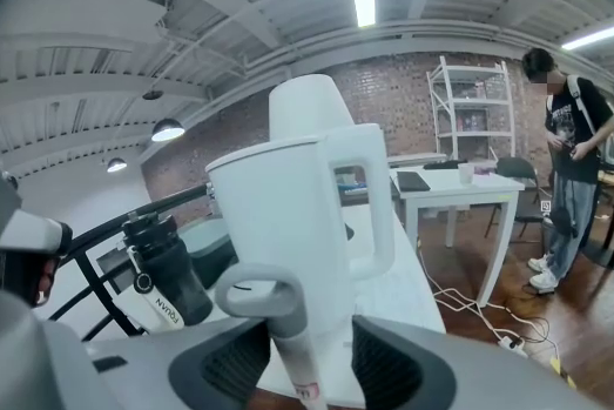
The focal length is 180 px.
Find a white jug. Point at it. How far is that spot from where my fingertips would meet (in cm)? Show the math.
Where the fingertips would meet: pixel (303, 308), depth: about 10.7 cm
White jug: pixel (276, 193), depth: about 13.7 cm
Ahead = object depth - fingertip depth = 13.7 - 10.7 = 3.0 cm
Right of the fingertips: about -2.3 cm
Down from the fingertips: about -7.8 cm
Total distance = sqrt(ahead^2 + right^2 + down^2) = sqrt(3.0^2 + (-2.3)^2 + (-7.8)^2) = 8.7 cm
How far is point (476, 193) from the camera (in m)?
0.587
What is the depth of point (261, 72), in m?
2.354
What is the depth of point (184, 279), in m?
0.235
